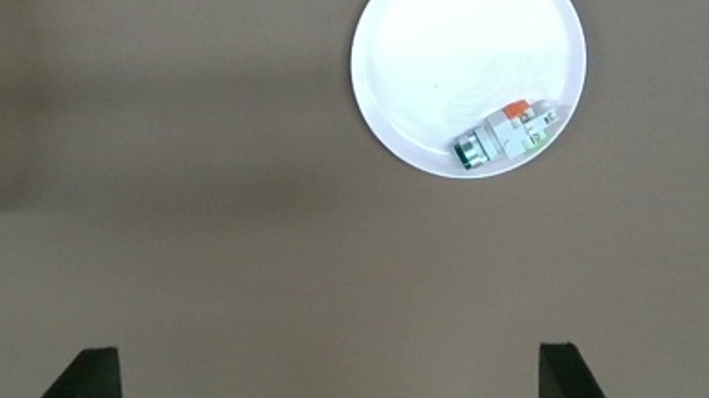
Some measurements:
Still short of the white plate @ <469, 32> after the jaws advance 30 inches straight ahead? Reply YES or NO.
NO.
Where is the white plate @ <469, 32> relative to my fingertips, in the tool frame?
0.09 metres to the right, 0.07 metres up, 0.41 metres forward.
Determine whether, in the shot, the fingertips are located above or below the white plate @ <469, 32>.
Below.
